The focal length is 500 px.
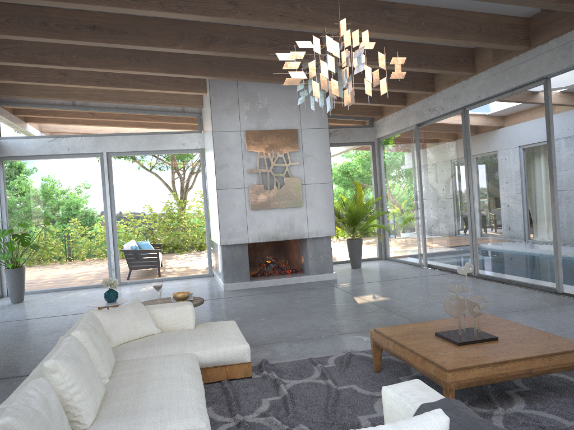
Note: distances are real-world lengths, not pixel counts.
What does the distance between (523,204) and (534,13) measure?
2.46 m

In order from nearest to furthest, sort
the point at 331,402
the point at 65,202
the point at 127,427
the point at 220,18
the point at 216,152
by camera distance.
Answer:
the point at 127,427, the point at 331,402, the point at 220,18, the point at 216,152, the point at 65,202

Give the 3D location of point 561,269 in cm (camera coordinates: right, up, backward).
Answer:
(348, -69, -630)

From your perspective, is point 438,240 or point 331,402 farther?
point 438,240

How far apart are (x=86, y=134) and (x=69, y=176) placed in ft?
2.89

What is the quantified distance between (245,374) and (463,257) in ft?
18.4

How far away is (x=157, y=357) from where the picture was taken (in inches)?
140

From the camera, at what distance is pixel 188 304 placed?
4555 mm

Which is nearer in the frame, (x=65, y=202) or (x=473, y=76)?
(x=473, y=76)

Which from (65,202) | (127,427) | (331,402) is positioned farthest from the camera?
(65,202)

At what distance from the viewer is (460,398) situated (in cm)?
323

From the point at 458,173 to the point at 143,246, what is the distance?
6.23 m

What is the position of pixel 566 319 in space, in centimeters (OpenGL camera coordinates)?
(284, -106, -504)

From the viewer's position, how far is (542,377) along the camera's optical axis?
3.51 meters

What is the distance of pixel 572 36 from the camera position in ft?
18.5

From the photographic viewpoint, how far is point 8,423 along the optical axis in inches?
68.8

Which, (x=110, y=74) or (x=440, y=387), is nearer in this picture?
(x=440, y=387)

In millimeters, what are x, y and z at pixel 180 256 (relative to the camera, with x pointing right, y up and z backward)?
(-2202, -854, -10303)

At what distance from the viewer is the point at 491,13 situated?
20.2ft

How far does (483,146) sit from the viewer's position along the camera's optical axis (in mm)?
7631

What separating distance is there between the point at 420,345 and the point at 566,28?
4502mm

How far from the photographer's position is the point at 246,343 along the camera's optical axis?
3940 millimetres

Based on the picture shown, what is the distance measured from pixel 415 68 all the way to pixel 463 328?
4767 millimetres
